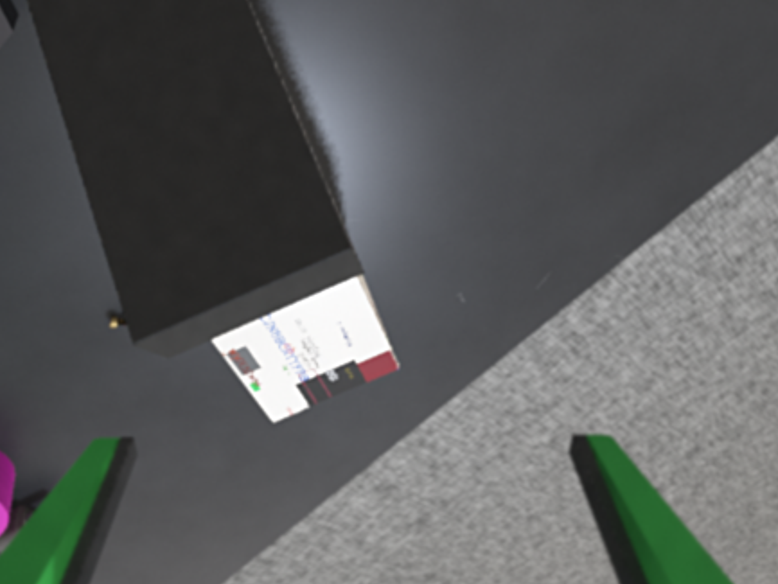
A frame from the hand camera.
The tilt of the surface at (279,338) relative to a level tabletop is 0°.
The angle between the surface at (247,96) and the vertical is 31°.
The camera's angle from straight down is 43°.
